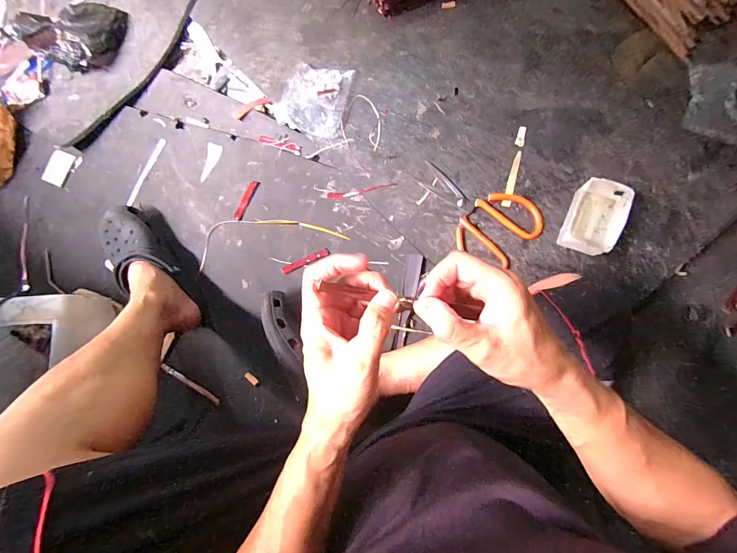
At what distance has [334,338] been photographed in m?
0.257

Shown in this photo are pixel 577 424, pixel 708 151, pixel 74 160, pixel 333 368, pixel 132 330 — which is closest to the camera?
pixel 333 368

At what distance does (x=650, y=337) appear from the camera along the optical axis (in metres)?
0.529

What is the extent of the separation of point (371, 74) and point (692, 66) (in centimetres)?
53.2

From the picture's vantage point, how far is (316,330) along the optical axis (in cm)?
25.9

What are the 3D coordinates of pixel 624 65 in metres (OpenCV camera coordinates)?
(0.421, -0.347, 0.545)

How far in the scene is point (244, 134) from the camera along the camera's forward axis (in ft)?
2.109

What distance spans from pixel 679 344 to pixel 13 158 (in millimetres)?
1327

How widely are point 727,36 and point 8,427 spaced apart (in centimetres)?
103.8

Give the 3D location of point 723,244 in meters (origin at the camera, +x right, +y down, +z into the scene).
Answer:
(0.539, -0.049, 0.505)

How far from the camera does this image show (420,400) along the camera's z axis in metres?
0.479

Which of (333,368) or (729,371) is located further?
(729,371)

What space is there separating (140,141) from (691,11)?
1010mm

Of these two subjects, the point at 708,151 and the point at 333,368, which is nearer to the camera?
the point at 333,368

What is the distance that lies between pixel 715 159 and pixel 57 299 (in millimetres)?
1058

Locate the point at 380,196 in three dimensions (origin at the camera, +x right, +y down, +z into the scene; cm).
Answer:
(2.2, -14.2, 59.2)

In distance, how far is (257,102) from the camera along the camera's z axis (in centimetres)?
67.6

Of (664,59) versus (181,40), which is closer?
(664,59)

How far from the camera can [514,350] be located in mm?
244

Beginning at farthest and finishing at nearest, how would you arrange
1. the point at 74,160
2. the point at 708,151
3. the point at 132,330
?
the point at 74,160
the point at 708,151
the point at 132,330

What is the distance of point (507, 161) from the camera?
22.18 inches

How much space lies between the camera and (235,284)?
0.629 meters

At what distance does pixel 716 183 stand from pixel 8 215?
1.282 metres
